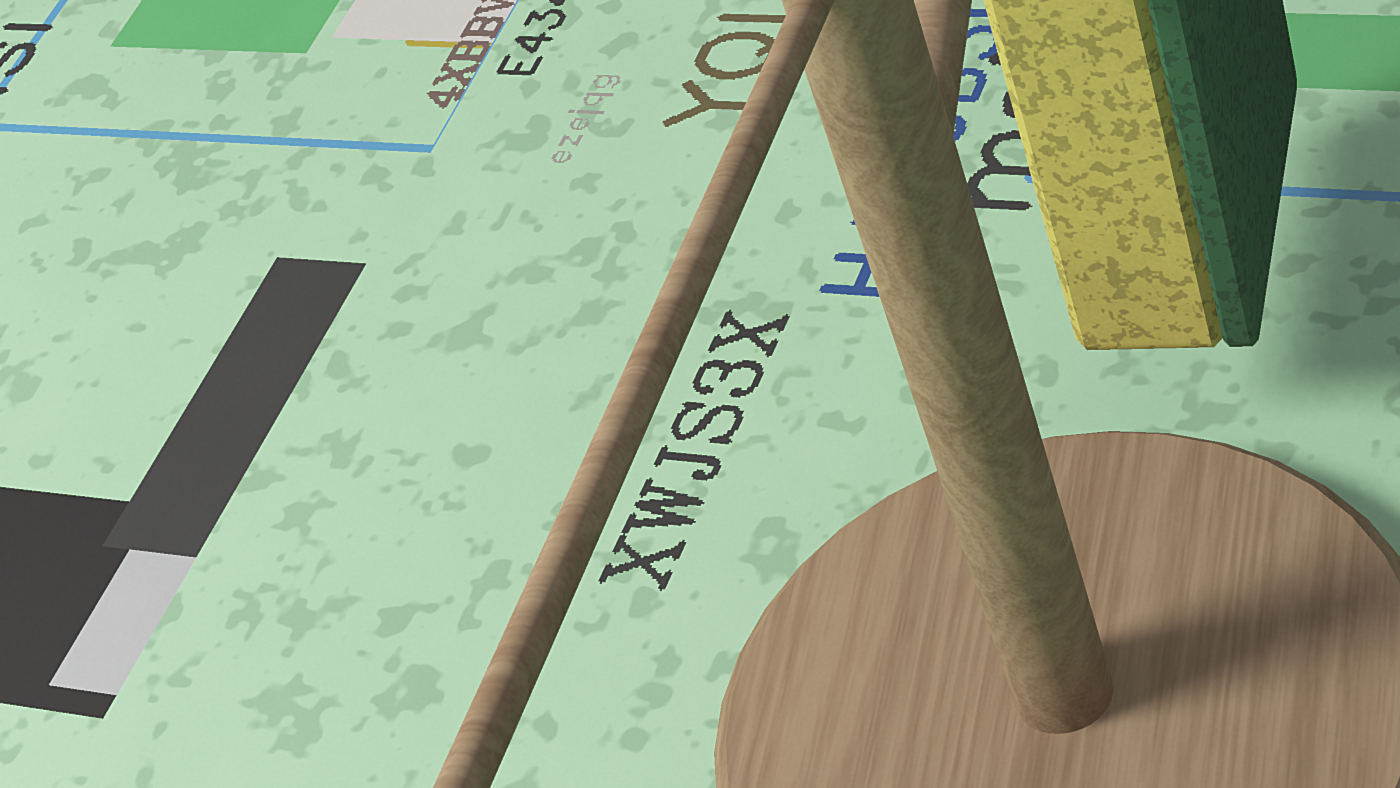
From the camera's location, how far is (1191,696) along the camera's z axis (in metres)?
0.52

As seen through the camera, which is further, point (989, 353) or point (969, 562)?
point (969, 562)

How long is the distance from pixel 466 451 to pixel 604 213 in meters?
0.07

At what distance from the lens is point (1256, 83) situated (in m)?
0.55

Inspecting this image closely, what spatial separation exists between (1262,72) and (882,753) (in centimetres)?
14.4

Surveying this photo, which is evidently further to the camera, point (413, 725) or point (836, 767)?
point (413, 725)

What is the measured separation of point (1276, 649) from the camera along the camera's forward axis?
52.2 cm

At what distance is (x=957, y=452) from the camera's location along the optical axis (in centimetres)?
47.3

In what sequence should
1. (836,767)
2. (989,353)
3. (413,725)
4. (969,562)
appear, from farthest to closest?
(413,725) → (836,767) → (969,562) → (989,353)

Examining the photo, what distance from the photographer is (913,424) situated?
602 mm

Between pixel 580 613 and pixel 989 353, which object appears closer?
pixel 989 353

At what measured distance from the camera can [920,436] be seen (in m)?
0.60

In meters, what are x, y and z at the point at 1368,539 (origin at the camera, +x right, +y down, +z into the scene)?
(0.117, 0.025, 0.533)

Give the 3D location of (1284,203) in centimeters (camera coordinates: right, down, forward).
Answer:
(11.8, -3.9, 61.6)

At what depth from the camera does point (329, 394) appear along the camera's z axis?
2.152ft

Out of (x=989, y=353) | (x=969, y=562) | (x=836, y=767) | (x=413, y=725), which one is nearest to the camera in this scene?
(x=989, y=353)

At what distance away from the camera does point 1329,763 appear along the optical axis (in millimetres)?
503

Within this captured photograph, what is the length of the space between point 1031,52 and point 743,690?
0.13 metres

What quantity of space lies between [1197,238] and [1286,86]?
0.06m

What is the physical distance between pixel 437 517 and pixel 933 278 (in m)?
0.20

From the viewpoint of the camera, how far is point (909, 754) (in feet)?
1.73

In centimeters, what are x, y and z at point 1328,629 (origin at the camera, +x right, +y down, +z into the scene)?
(10.8, 4.0, 52.2)

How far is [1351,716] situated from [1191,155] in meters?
0.10
